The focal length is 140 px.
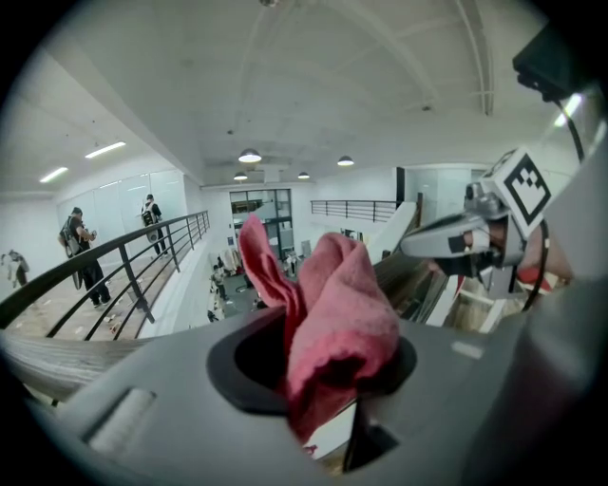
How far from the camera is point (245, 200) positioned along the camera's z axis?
7153 millimetres

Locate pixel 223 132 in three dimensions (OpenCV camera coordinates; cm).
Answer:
(-247.9, -318.0, 345.4)

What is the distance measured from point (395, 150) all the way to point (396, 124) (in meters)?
0.819

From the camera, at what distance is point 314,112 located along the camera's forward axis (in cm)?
326.0

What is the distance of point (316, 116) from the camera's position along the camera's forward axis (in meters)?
3.439

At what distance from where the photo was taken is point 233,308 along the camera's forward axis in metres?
4.634

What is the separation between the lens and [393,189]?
4399mm

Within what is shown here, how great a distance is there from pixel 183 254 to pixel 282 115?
442.1 centimetres

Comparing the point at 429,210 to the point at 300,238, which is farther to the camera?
the point at 300,238

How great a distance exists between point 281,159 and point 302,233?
449.5 centimetres

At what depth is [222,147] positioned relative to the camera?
4.307 m

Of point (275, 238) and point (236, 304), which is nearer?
point (236, 304)

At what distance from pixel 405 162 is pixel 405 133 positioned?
36.28 inches

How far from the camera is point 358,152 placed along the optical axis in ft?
16.009

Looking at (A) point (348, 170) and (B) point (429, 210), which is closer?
(B) point (429, 210)

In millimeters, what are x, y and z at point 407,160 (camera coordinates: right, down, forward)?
(3222, -2366, 3616)

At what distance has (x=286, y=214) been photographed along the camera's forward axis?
28.152ft

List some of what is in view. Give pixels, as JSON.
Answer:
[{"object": "cloth", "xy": [327, 305]}]
